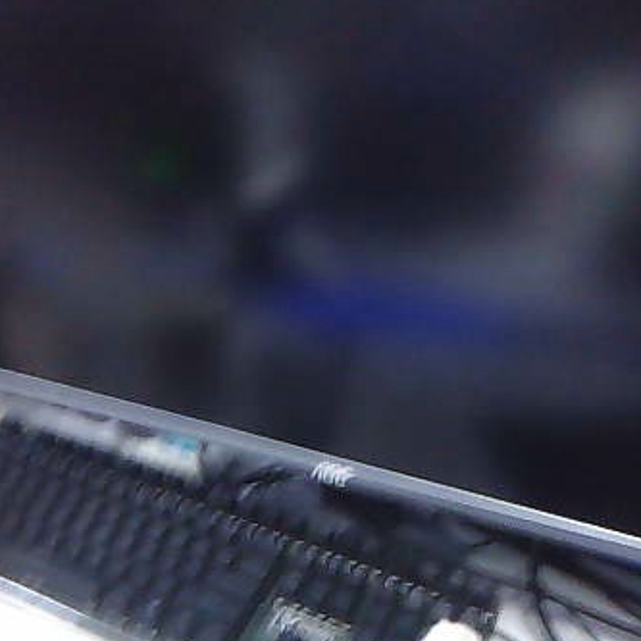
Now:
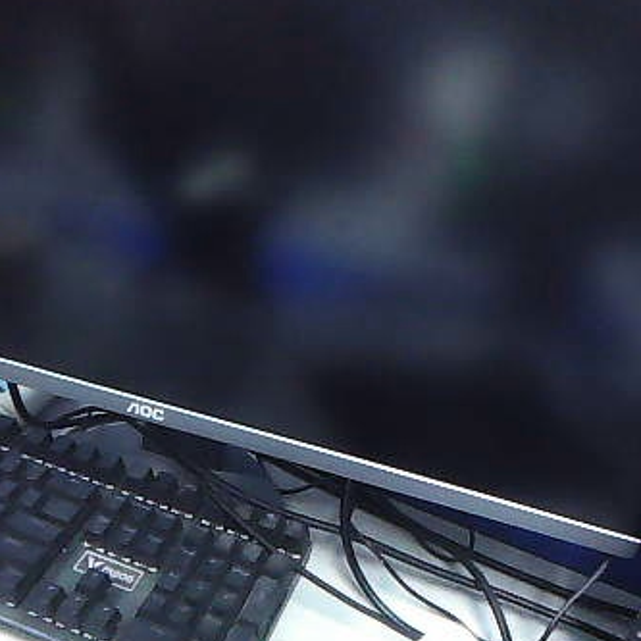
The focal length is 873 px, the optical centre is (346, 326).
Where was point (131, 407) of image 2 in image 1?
[317, 467]
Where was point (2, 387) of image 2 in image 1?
[192, 446]
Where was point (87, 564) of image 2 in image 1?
[284, 621]
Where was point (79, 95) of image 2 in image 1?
[258, 170]
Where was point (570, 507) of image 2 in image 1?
out of view
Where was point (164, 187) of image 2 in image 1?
[340, 250]
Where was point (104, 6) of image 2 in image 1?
[279, 85]
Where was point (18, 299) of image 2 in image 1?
[207, 365]
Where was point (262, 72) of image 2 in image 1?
[432, 131]
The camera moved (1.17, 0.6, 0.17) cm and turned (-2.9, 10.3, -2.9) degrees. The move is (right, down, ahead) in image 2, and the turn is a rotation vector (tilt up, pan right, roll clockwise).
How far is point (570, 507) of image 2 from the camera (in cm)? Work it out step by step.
Same point in image 1: out of view, so can't triangulate
Depth ≈ 52.2 cm
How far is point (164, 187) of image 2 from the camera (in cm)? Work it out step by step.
Same point in image 1: (340, 250)
Lens distortion: small
With the camera's turn undone = (340, 250) rotated by (2.9, -10.3, 2.9) degrees = (186, 199)
Parallax in x = 186 − 164 = 22 px
Pixels from centre = 186 − 346 = -160 px
Depth = (focal length × move right − pixels from centre × move ahead) / parallax = (873 × 1.17 − (-160) × 0.17) / 22 = (1021.41 − (-27.2)) / 22 = 1048.61 / 22 = 47.7 cm
